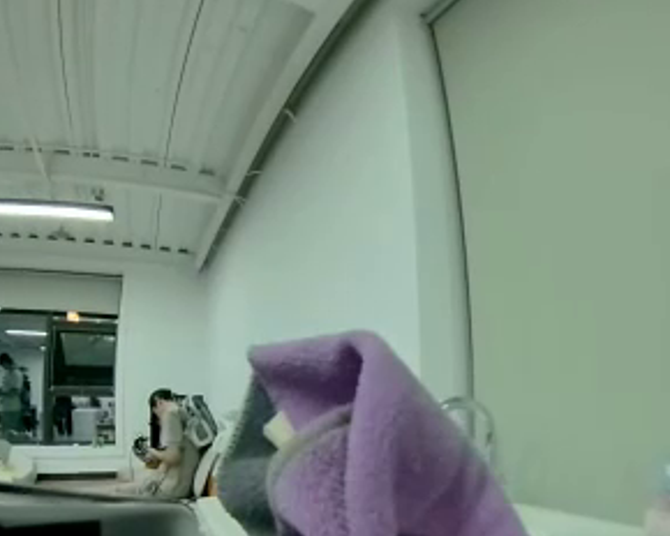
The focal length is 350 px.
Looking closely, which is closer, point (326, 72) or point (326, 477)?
point (326, 477)

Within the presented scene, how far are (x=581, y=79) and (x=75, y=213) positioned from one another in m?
3.295

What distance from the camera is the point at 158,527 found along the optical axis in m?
0.088

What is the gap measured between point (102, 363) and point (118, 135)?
9.153 feet

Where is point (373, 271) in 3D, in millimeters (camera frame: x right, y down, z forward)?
(121, 9, 1121)

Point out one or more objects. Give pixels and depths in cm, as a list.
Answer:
- cloth [352, 460]: 8.7 cm

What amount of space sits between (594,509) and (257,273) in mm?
2116

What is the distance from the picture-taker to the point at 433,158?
1114mm

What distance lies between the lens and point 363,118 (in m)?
1.384

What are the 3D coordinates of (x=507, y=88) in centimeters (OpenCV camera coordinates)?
(50.2, -56.5, 98.6)

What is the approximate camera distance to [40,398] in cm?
334.1

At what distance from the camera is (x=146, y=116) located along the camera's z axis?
92.11 inches

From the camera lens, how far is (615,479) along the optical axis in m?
0.486

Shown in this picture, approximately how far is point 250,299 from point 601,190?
207.1 centimetres

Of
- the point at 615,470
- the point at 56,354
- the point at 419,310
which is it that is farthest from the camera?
the point at 56,354

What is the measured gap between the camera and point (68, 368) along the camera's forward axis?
3.606 m

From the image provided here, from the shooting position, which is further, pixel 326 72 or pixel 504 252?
pixel 326 72

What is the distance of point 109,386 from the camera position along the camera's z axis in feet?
12.204
